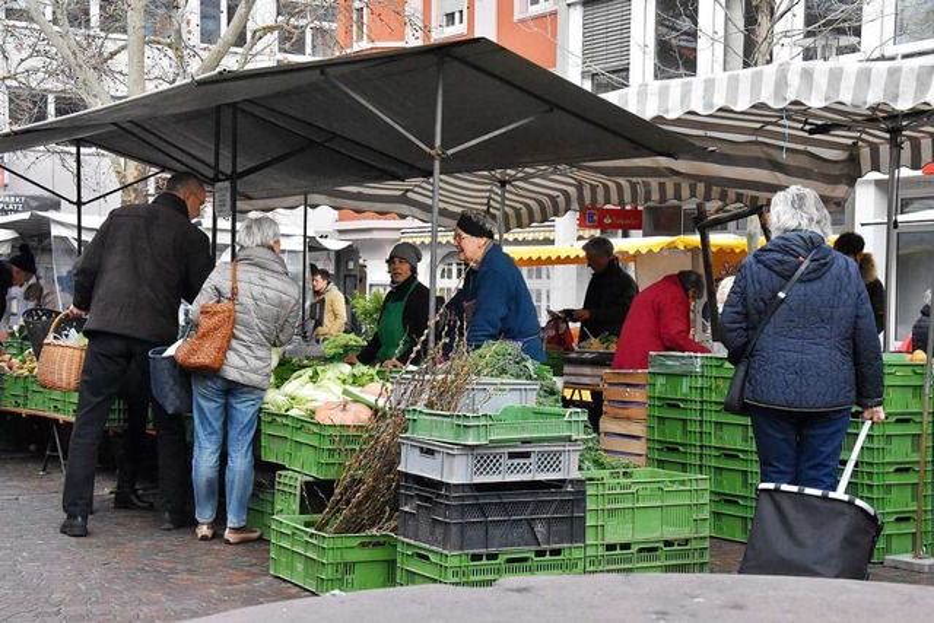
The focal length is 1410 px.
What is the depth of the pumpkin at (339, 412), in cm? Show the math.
Edges: (314, 411), (372, 413)
Real size ~ 30.2 cm
Size in the image = sqrt((372 - 314)**2 + (413 - 411)**2) = 58 px
Distance = focal length * real size / size in the image = 1410 * 30.2 / 58 = 734.2 cm
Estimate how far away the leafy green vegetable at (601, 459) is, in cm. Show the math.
Edges: (580, 467), (640, 465)
Real size ~ 28.9 cm
Size in the image = sqrt((640 - 580)**2 + (467 - 465)**2) = 60 px
Distance = focal length * real size / size in the image = 1410 * 28.9 / 60 = 679.1 cm
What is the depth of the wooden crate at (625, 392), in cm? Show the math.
Edges: (625, 370), (625, 419)
Real size ~ 31.7 cm
Size in the image = 419 - 370 = 49 px
Distance = focal length * real size / size in the image = 1410 * 31.7 / 49 = 912.2 cm
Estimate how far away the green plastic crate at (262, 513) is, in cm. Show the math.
Edges: (271, 487), (263, 539)
Real size ~ 31.0 cm
Size in the image = sqrt((271 - 263)**2 + (539 - 487)**2) = 53 px
Distance = focal length * real size / size in the image = 1410 * 31.0 / 53 = 824.7 cm
